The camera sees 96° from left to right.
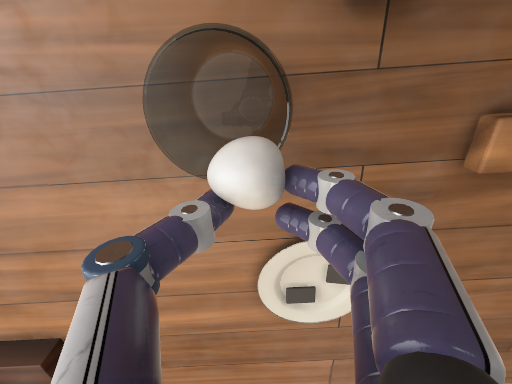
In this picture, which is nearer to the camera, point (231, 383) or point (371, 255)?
point (371, 255)

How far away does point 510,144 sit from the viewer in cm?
23.3

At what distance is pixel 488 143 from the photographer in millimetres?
236

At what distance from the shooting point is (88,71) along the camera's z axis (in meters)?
0.22

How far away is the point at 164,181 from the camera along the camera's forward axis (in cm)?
27.5

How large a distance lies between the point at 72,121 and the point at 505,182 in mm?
505

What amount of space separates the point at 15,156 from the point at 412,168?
0.46m

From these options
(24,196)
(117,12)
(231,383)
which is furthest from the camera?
(231,383)

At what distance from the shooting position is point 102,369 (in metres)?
0.05

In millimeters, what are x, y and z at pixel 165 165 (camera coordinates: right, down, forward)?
(-105, -31, 266)

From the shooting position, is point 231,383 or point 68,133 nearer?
point 68,133

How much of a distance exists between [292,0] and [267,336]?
0.48 m

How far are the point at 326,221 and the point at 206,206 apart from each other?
5.8 centimetres

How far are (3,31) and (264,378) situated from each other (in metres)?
0.64

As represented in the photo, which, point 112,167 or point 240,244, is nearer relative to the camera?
point 112,167

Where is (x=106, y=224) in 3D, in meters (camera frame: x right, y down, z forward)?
(-0.197, 0.043, 0.301)

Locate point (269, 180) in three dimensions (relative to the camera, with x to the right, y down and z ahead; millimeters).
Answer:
(6, -5, 100)

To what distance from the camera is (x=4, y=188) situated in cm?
27.6

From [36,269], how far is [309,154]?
419 millimetres

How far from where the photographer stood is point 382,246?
6.2cm

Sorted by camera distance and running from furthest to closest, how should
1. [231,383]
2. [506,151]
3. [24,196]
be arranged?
[231,383] → [24,196] → [506,151]

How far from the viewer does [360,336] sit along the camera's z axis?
6.6 centimetres

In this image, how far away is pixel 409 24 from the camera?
8.20 inches
